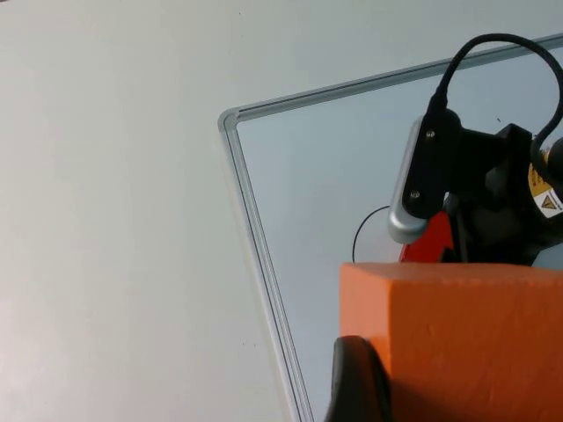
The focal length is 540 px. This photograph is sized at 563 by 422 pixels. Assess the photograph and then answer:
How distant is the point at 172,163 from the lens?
0.538m

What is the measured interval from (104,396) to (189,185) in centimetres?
20.3

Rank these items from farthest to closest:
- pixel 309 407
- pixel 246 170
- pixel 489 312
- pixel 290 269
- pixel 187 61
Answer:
pixel 187 61 > pixel 246 170 > pixel 290 269 > pixel 309 407 > pixel 489 312

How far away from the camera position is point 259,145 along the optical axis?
53.9 cm

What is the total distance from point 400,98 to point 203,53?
0.716ft

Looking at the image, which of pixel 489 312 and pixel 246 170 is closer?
pixel 489 312

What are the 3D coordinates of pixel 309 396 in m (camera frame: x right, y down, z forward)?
(0.021, 0.145, 0.446)

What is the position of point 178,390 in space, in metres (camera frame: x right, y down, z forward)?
(-0.088, 0.142, 0.452)

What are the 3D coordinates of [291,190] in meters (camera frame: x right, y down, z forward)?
(0.007, -0.029, 0.519)

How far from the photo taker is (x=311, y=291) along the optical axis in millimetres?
479

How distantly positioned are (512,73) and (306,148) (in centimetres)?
23.3

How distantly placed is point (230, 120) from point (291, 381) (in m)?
0.264

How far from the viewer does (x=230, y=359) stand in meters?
0.461

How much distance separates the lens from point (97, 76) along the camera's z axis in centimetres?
58.2

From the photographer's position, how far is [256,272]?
48.8 cm

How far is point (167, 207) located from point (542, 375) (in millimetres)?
451

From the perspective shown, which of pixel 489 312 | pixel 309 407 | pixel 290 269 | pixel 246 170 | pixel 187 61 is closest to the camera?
pixel 489 312

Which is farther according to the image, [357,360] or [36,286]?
[36,286]

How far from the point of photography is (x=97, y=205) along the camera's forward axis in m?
0.521

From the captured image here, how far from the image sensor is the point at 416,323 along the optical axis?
0.099m

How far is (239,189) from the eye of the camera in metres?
0.522

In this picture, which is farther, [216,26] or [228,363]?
[216,26]
